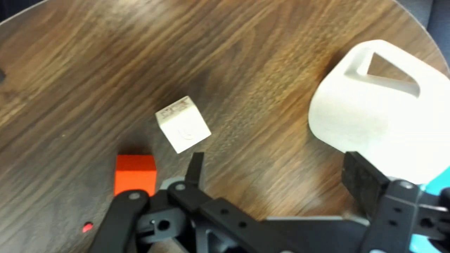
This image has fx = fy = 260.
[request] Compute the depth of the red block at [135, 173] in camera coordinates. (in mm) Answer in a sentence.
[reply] The range from the camera to the red block at [135, 173] is 195 millimetres.
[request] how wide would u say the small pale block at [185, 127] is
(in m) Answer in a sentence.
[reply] The real-world width of the small pale block at [185, 127] is close to 0.031 metres.
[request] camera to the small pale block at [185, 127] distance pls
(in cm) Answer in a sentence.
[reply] The camera is separated from the small pale block at [185, 127] by 19.6 centimetres.
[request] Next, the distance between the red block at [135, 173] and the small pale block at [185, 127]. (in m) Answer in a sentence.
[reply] The actual distance between the red block at [135, 173] and the small pale block at [185, 127] is close to 0.051 metres.
